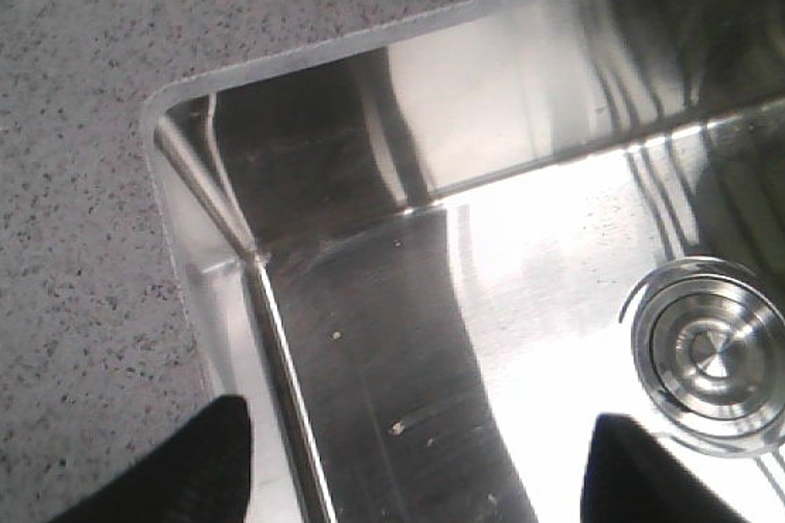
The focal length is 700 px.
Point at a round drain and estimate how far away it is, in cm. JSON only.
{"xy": [716, 356], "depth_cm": 46.0}
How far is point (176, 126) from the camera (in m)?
0.30
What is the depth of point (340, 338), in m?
0.45
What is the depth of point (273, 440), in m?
0.42
